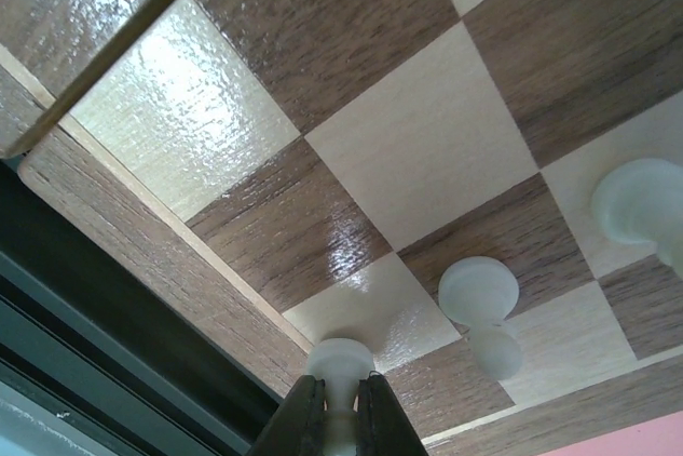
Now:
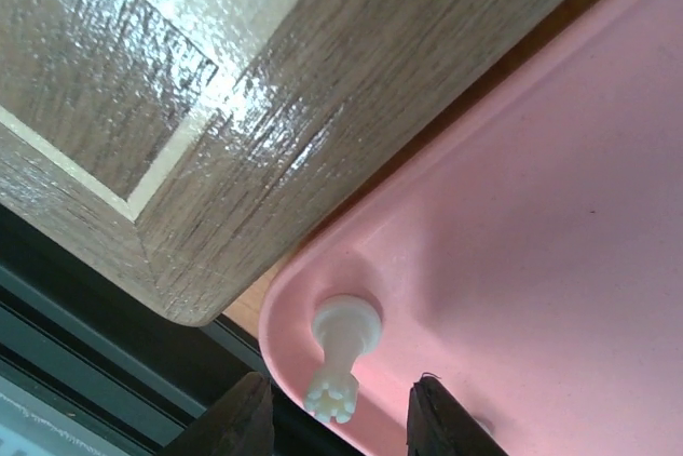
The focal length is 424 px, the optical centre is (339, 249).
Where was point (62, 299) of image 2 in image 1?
[238, 429]
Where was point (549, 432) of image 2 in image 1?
out of view
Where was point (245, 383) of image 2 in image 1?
on the gripper
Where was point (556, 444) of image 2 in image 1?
out of view
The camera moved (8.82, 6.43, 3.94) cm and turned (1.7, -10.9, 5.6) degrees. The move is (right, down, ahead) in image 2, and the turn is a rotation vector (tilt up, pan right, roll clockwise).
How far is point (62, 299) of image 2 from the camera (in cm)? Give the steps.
Same point in image 1: (238, 429)
Lens distortion: small
Without the rotation = (238, 429) rotated by (-1.7, 10.9, -5.6) degrees = (338, 445)
Parallax in x = 338 − 62 = 276 px
Pixels from centre = 338 − 339 = -1 px
Depth = (focal length × move right − pixels from centre × move ahead) ÷ parallax = (424 × 8.82 − (-1) × 3.94) ÷ 276 = (3739.68 − (-3.94)) ÷ 276 = 3743.62 ÷ 276 = 13.6 cm
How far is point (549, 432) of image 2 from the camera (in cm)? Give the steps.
Same point in image 1: out of view, so can't triangulate
Estimated depth ≈ 12.1 cm
